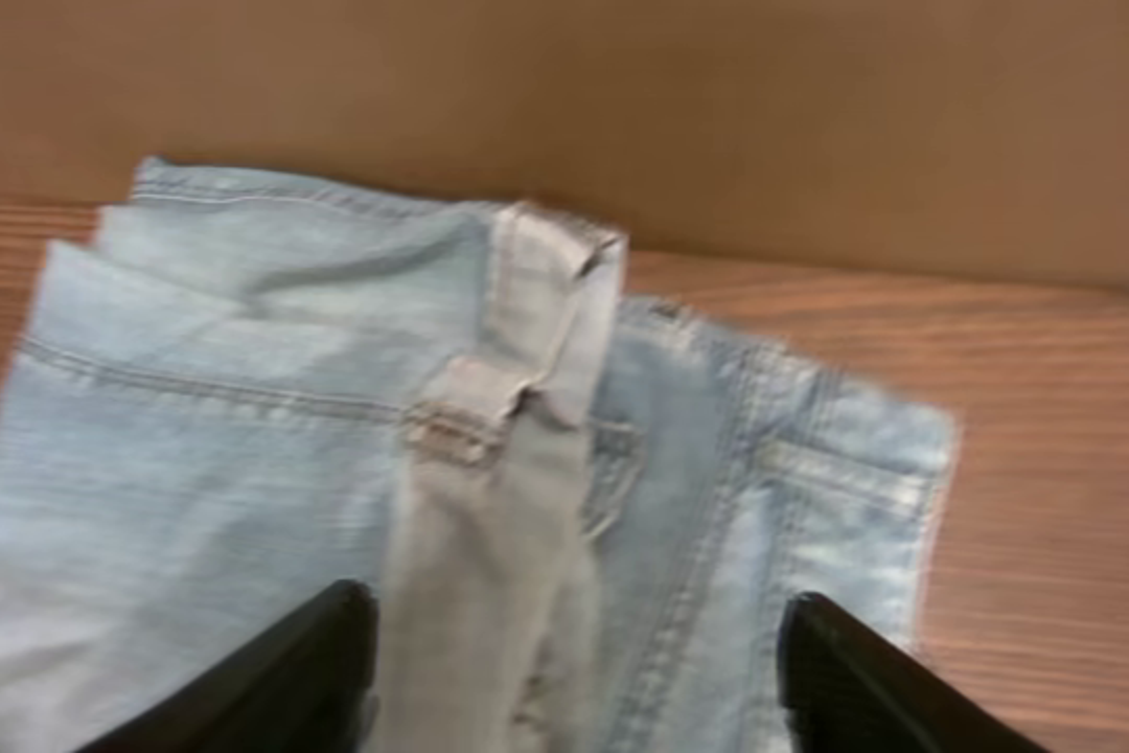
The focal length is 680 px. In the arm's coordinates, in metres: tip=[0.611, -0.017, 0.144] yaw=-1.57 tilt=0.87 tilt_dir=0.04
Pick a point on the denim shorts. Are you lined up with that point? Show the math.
Denim shorts: pixel (333, 362)
Where the gripper would land if lowered straight down: (590, 648)
Gap right in the picture ≈ -0.084 m
Gap up in the picture ≈ 0.084 m
Picture right, in the arm's axes = (cos(yaw), sin(yaw)) = (cos(-1.57), sin(-1.57)) = (0.001, -1.000)
Picture up, in the arm's axes = (-sin(yaw), cos(yaw)) = (1.000, 0.001)
Move = gap right × picture right + gap up × picture up = -0.084 × (0.001, -1.000) + 0.084 × (1.000, 0.001) = (0.084, 0.084) m
New position = tip + move = (0.611, -0.017) + (0.084, 0.084) = (0.695, 0.067) m
Distance to move = √(0.084² + 0.084²) = 0.119 m
Lined up (within 0.02 m)? 0.119 ≥ 0.02, so no
